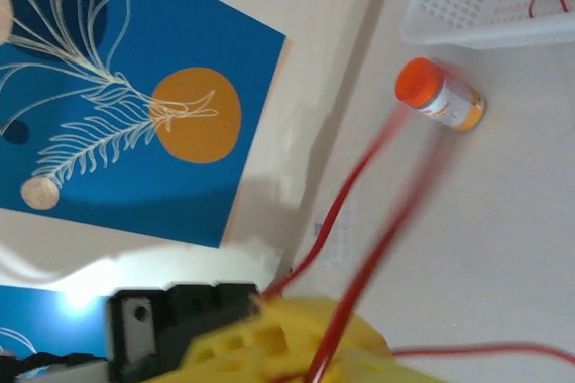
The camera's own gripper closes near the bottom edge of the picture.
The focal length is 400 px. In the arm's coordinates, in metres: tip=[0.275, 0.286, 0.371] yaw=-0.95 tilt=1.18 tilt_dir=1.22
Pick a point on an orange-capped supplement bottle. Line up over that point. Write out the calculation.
Orange-capped supplement bottle: pixel (431, 91)
Going straight down, the gripper lands: right of the picture
Error right in the picture ~ -0.116 m
Error up in the picture ~ 0.298 m
Picture right, in the arm's axes = (cos(yaw), sin(yaw)) = (cos(-0.95), sin(-0.95)) = (0.582, -0.813)
Picture up, in the arm's axes = (-sin(yaw), cos(yaw)) = (0.813, 0.582)
Move = error right * picture right + error up * picture up = -0.116 * (0.582, -0.813) + 0.298 * (0.813, 0.582) = (0.175, 0.268) m
New position = tip + move = (0.275, 0.286) + (0.175, 0.268) = (0.450, 0.554) m
Distance to move = sqrt(0.175**2 + 0.268**2) = 0.320 m
Lined up before moving (within 0.02 m)? 0.320 >= 0.02, so no
